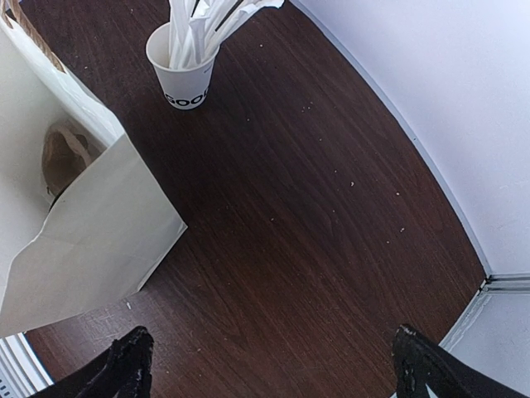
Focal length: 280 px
[request] Find the gripper-frame vertical offset from the pointing axis to the bag @ (76, 259). Use cm. A rough figure will do.
[reply] 1cm up
[request] Find the gripper-frame vertical offset from the pointing axis to the white cup.
a: 8cm up b: 8cm down
[reply] a
[request] What lateral offset do the fingertips have to make up to be aligned with the bag @ (76, 259)?
a: 10cm to the left b: 10cm to the right
[reply] a
[request] Compute the distance along the gripper's forward axis from the finger tips to the white cup.
a: 81cm b: 48cm c: 29cm
[reply] c
[request] Left or right: which way must the jaws travel to line up with the white cup?
a: left b: right
[reply] a
